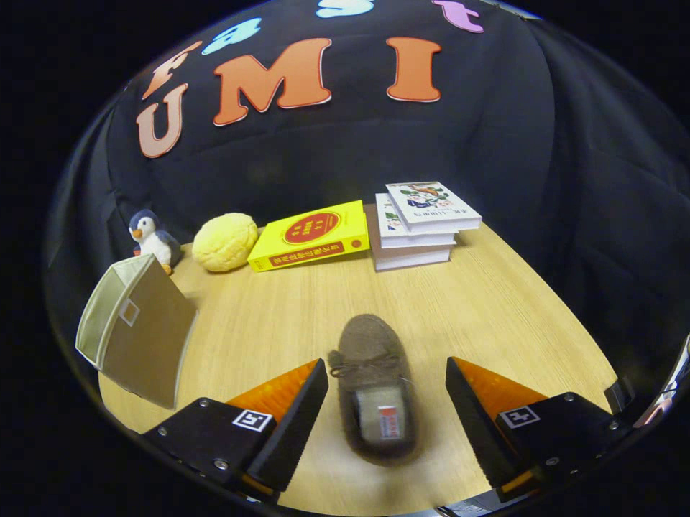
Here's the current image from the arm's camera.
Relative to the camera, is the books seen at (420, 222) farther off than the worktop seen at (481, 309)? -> yes
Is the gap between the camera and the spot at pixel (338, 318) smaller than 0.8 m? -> yes
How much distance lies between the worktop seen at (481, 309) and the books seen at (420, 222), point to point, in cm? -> approx. 21.2 cm
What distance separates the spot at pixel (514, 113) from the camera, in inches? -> approx. 18.6 in
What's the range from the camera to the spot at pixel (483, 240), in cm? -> approx. 49.1 cm
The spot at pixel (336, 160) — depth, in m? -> approx. 0.642 m
